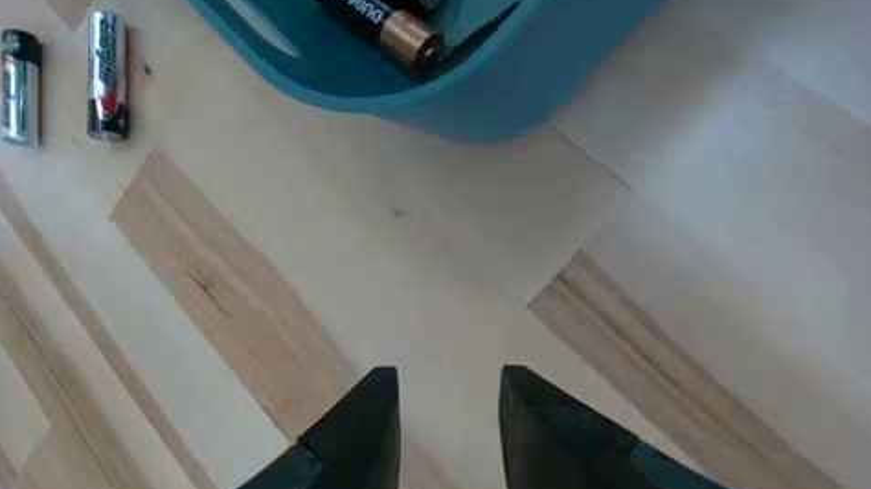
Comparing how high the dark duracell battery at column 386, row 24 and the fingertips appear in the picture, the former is higher.
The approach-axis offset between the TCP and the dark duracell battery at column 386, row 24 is 10.0 cm.
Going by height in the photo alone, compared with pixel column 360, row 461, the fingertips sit higher.
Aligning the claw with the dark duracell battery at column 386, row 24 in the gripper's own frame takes 1.0 cm to the left and 6.8 cm up.
